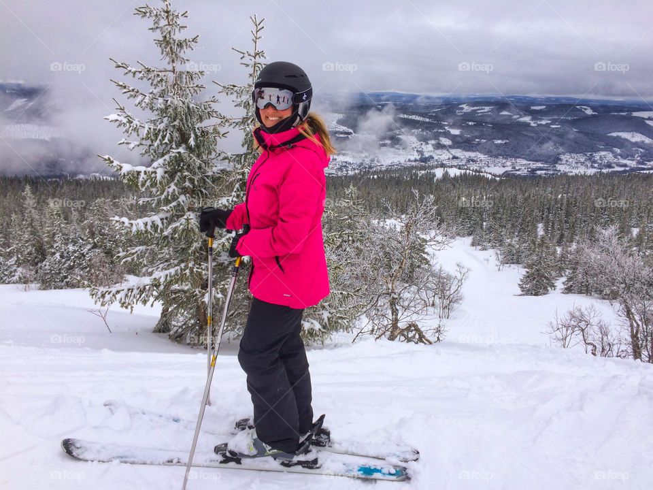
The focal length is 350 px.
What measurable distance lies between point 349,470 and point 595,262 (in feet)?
149

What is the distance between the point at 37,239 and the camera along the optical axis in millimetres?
44719

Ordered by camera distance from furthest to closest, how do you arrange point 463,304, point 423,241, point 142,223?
1. point 463,304
2. point 423,241
3. point 142,223

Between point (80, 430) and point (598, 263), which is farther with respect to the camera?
point (598, 263)

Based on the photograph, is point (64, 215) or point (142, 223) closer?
point (142, 223)

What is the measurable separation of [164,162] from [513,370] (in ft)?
29.6

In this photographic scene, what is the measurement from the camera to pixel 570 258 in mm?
68750

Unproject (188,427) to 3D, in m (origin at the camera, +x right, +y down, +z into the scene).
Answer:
(-1.18, 1.56, 3.02)

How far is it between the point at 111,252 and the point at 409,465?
1843 inches

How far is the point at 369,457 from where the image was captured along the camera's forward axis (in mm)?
2771

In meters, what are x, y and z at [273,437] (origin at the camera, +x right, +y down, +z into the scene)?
(-0.40, 1.44, 2.65)

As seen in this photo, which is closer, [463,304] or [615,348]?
[615,348]

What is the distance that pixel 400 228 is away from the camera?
21.4 metres

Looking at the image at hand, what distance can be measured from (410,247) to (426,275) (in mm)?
10551

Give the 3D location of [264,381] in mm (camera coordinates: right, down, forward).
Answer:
(-456, 1000, 2588)

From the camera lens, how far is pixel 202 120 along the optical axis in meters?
9.80

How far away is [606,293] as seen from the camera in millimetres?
47594

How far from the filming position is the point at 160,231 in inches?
361

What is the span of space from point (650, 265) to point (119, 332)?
52.3 metres

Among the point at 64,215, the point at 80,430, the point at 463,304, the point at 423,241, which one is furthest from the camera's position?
the point at 64,215

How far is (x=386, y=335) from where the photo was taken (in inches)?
805

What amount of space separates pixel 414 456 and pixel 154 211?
388 inches

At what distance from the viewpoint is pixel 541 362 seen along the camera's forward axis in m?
5.75
